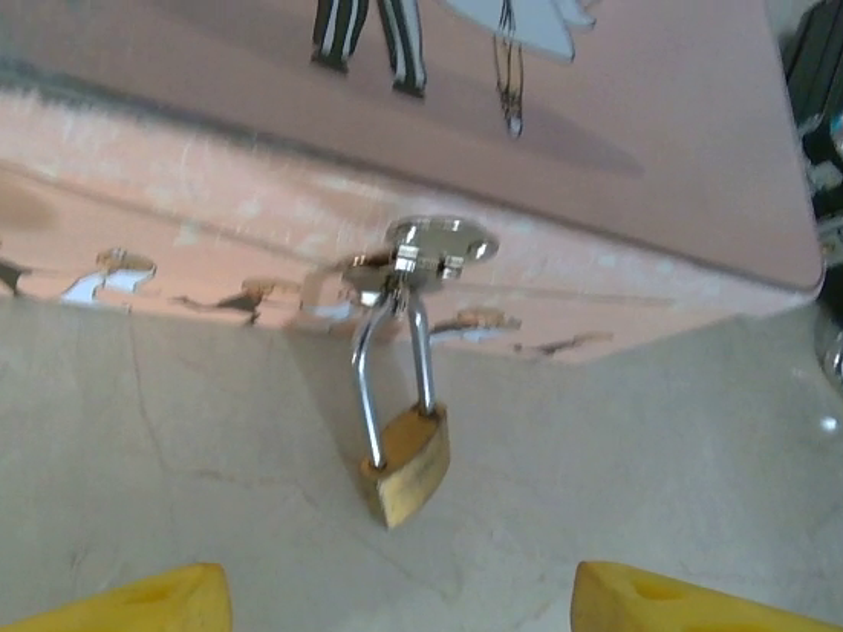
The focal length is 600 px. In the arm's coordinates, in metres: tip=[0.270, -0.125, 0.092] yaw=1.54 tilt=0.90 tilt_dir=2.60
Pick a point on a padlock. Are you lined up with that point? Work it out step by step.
Padlock: pixel (407, 461)
Going straight down, the gripper lands at: (246, 581)
Error right in the image ≈ 0.032 m
Error up in the image ≈ 0.030 m
Image right, in the arm's axes = (cos(yaw), sin(yaw)) = (cos(1.54), sin(1.54)) = (0.031, 1.000)
Image up, in the arm's axes = (-sin(yaw), cos(yaw)) = (-1.000, 0.031)
Move = error right × image right + error up × image up = 0.032 × (0.031, 1.000) + 0.030 × (-1.000, 0.031) = (-0.029, 0.033) m
New position = tip + move = (0.270, -0.125) + (-0.029, 0.033) = (0.241, -0.092) m
Length of the move = √((-0.029)² + 0.033²) = 0.044 m
Lined up (within 0.02 m)? 0.044 ≥ 0.02, so no
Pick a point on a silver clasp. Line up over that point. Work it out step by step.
Silver clasp: pixel (435, 247)
Going straight down, the gripper lands at: (246, 581)
Error right in the image ≈ 0.008 m
Error up in the image ≈ 0.062 m
Image right, in the arm's axes = (cos(yaw), sin(yaw)) = (cos(1.54), sin(1.54)) = (0.031, 1.000)
Image up, in the arm's axes = (-sin(yaw), cos(yaw)) = (-1.000, 0.031)
Move = error right × image right + error up × image up = 0.008 × (0.031, 1.000) + 0.062 × (-1.000, 0.031) = (-0.062, 0.010) m
New position = tip + move = (0.270, -0.125) + (-0.062, 0.010) = (0.208, -0.115) m
Length of the move = √((-0.062)² + 0.010²) = 0.063 m
Lined up to begin with (within 0.02 m)? 0.063 ≥ 0.02, so no
